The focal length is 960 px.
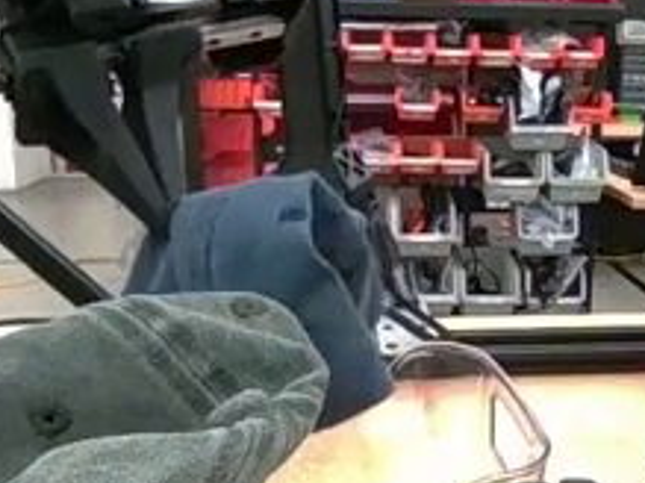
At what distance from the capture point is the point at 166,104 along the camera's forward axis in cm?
40.0

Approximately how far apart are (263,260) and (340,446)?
0.306 meters

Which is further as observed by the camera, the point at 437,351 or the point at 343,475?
the point at 437,351

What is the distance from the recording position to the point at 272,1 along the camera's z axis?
0.439 meters

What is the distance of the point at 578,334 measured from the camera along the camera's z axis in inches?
31.53

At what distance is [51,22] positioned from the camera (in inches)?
15.51

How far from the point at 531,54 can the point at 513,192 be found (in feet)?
1.067

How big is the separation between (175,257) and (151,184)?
41mm

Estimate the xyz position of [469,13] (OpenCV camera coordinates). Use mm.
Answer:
(352, -530, 2285)

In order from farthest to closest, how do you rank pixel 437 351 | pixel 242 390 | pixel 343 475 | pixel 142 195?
1. pixel 437 351
2. pixel 343 475
3. pixel 142 195
4. pixel 242 390

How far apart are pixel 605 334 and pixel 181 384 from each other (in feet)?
2.002

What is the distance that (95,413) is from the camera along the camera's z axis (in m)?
0.255

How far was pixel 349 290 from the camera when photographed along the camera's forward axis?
1.173 ft

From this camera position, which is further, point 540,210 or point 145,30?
point 540,210

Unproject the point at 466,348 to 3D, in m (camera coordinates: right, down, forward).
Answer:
(0.114, 0.085, 0.739)

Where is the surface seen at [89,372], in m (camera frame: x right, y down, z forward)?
(-0.060, 0.035, 0.259)

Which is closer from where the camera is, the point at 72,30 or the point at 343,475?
the point at 72,30

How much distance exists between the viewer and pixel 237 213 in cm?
36.2

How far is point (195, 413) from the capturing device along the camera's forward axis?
25.5cm

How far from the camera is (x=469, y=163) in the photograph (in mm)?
2308

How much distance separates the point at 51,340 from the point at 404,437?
1.322ft

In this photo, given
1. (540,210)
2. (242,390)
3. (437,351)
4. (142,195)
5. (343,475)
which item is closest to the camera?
(242,390)

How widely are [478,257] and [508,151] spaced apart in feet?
0.922
